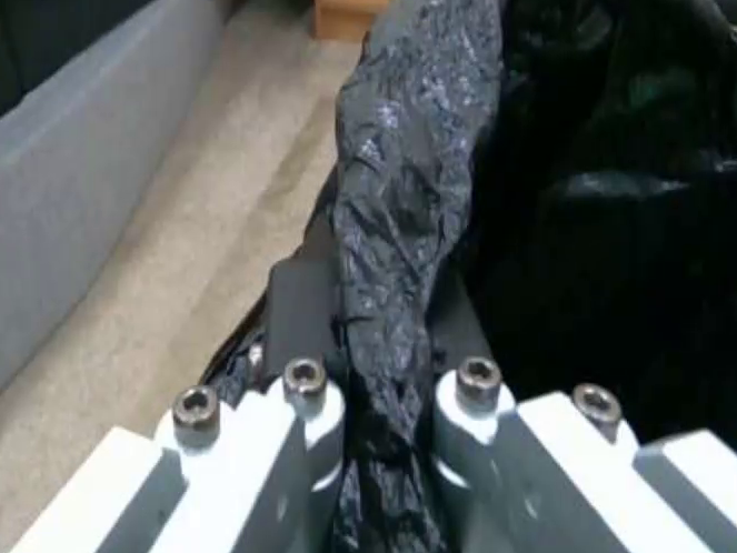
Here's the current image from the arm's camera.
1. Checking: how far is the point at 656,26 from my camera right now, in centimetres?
16.0
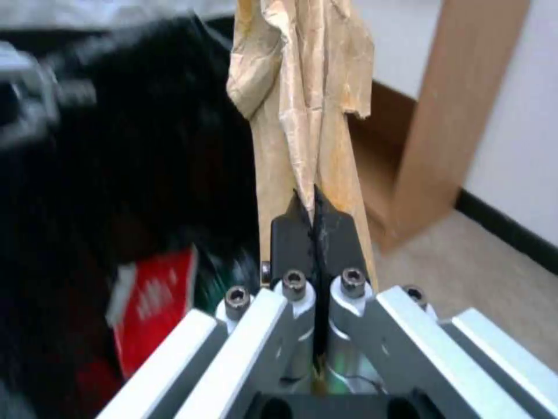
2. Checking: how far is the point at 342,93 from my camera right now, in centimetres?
14.4
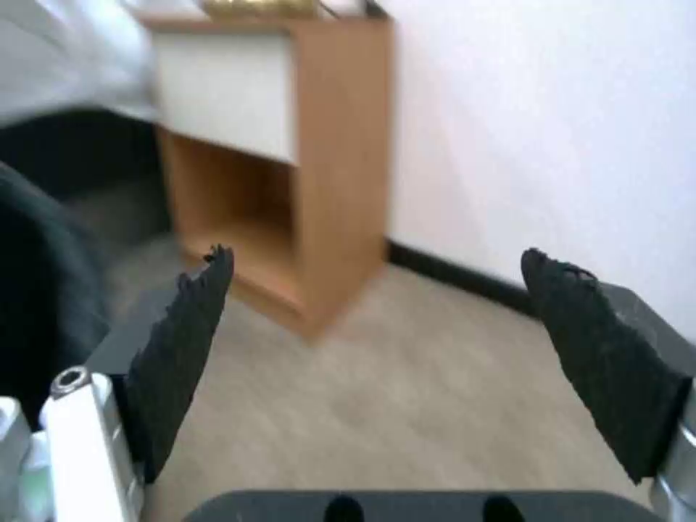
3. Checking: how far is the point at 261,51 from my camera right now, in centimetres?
51.7
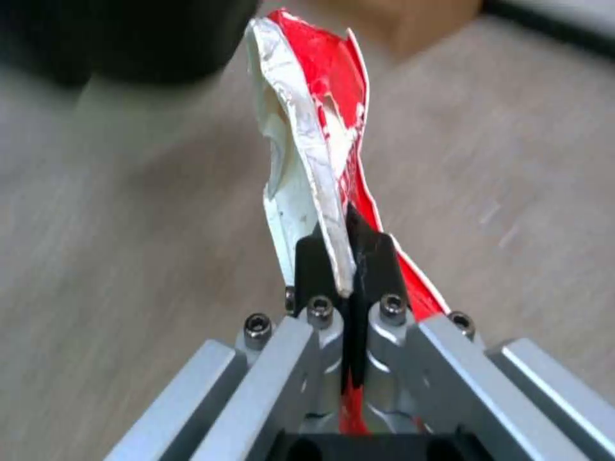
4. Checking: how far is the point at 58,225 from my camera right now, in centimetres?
31.6
